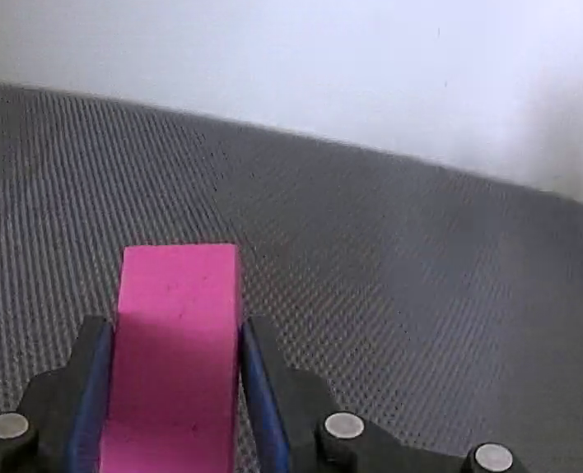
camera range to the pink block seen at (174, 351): 10.9 centimeters
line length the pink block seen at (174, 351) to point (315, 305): 23.5 centimeters
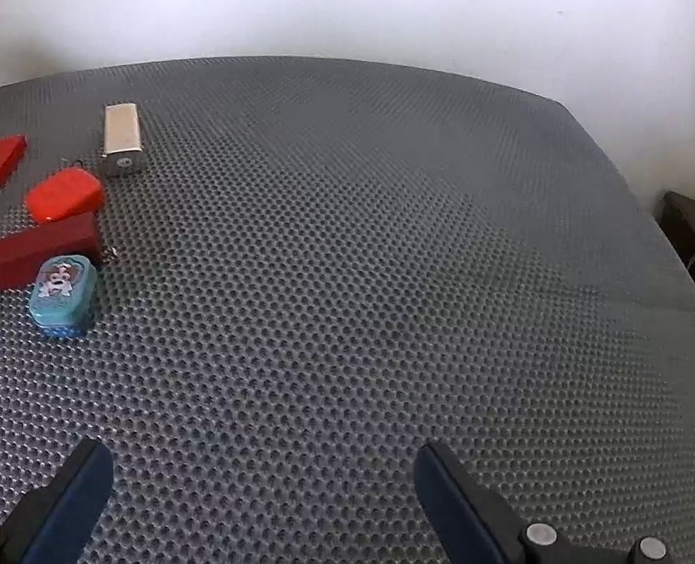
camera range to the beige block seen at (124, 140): 26.1 centimeters
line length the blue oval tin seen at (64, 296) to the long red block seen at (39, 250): 4.1 centimeters
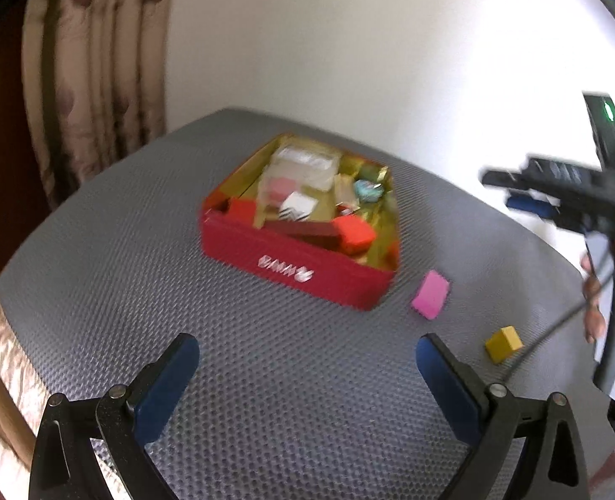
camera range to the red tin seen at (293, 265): 21.1 centimeters
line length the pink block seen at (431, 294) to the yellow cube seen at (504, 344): 10.7 centimeters
